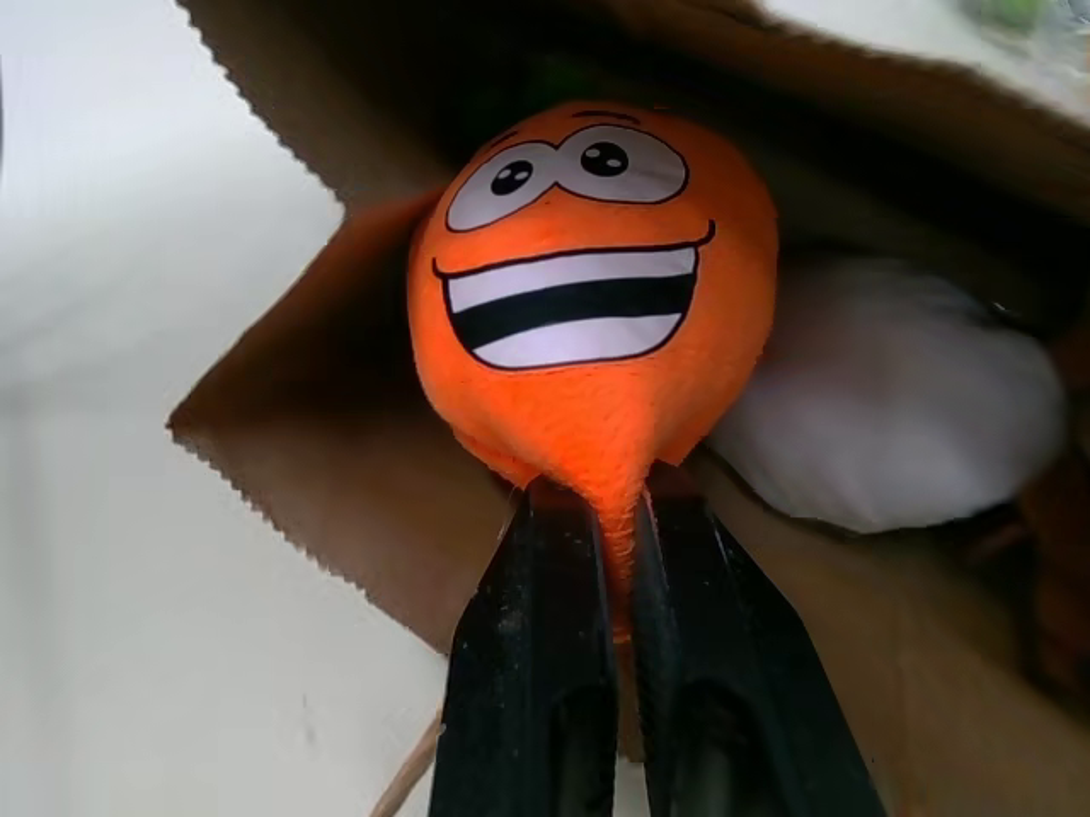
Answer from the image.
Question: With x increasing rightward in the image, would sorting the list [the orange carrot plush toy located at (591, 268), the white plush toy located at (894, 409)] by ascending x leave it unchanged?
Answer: yes

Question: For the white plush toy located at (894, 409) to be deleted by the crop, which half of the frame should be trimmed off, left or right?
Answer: right

